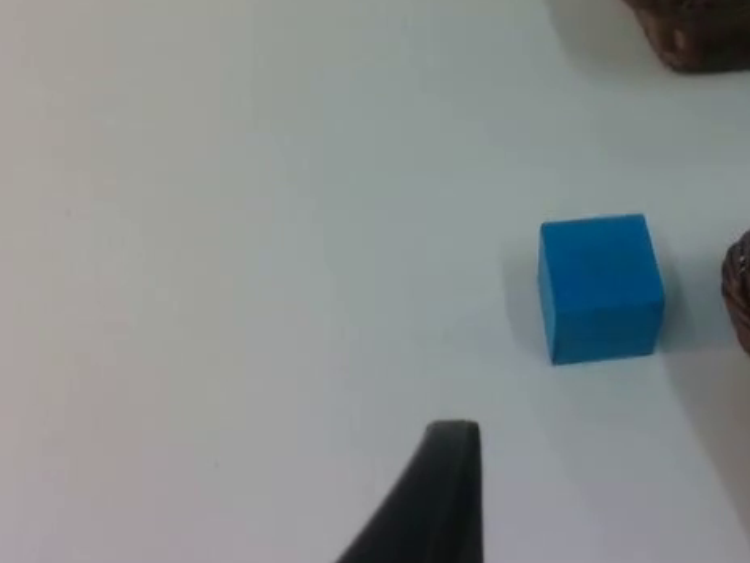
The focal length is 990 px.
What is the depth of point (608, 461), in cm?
43.6
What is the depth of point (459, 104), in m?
0.572
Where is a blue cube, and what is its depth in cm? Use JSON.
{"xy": [603, 298], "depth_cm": 43.1}
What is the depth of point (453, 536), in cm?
8.3
